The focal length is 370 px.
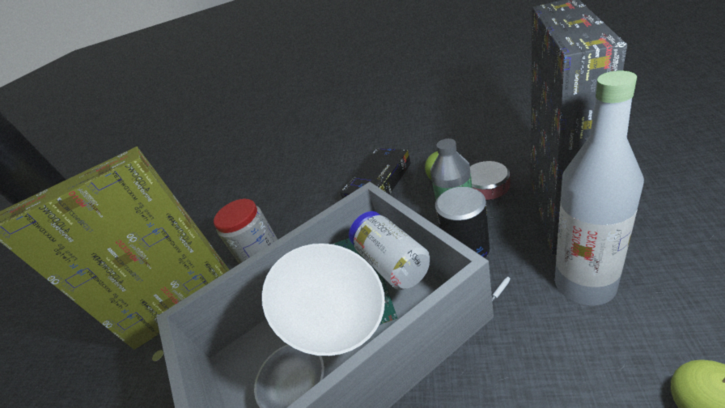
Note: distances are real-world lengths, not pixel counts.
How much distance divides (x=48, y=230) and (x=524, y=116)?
3.039ft

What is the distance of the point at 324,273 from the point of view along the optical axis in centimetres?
52.5

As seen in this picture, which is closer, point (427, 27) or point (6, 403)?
point (6, 403)

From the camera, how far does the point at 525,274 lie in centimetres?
56.1

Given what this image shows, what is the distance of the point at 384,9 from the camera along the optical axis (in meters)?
2.073

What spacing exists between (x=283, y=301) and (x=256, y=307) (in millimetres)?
144

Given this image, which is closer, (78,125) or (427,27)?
(427,27)

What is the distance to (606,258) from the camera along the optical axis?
44.0cm

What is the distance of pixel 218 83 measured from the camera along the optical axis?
1826 millimetres

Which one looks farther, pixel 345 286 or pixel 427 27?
pixel 427 27

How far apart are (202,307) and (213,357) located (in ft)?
0.338

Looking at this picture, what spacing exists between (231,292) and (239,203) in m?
0.198

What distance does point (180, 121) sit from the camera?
1.543m

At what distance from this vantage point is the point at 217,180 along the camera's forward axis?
1057mm

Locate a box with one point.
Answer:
[565,94]

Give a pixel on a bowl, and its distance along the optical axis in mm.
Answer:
[323,299], 506 mm

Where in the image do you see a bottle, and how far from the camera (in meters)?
(599, 199), 0.390 meters

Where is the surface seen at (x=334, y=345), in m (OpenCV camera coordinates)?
(-0.034, 0.172, 0.455)

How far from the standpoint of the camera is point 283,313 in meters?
0.475

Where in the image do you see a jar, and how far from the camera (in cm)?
(243,229), 67.0 cm

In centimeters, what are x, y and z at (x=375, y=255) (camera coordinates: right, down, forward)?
(1.7, 6.8, 49.9)
